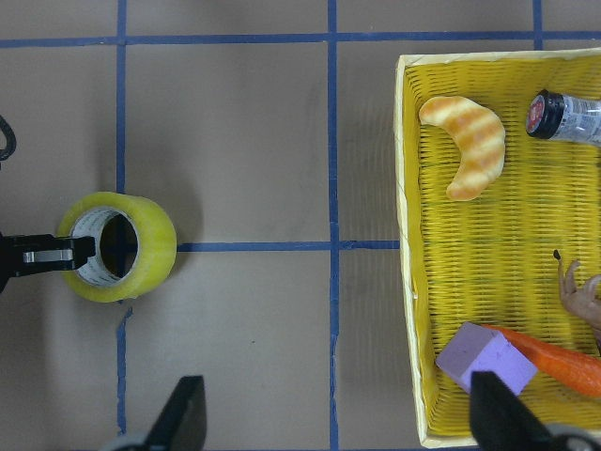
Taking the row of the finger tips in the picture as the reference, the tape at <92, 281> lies above it.
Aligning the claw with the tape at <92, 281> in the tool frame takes 23.4 cm to the left and 3.0 cm down.
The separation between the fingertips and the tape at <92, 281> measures 37.6 cm.
